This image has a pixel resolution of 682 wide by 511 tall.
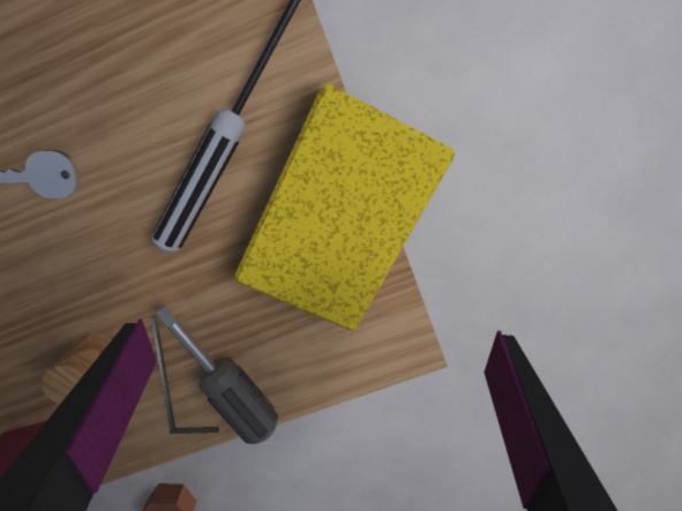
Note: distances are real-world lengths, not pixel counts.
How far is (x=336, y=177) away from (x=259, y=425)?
134mm

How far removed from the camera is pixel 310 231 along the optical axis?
18.6 centimetres

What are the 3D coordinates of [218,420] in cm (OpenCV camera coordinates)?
(-6.9, 9.2, 25.1)

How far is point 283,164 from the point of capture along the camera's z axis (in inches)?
7.87

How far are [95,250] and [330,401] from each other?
14.6 cm

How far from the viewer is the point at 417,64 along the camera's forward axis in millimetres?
186

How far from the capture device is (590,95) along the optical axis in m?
0.193

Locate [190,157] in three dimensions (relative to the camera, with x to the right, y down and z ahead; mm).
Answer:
(-69, -45, 198)

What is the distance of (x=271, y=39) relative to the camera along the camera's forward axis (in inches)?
6.81

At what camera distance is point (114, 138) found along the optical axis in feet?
0.636

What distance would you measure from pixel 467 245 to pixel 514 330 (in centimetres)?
5.7

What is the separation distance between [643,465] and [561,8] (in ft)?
0.866

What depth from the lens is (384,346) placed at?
0.236 metres

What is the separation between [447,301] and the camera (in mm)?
228
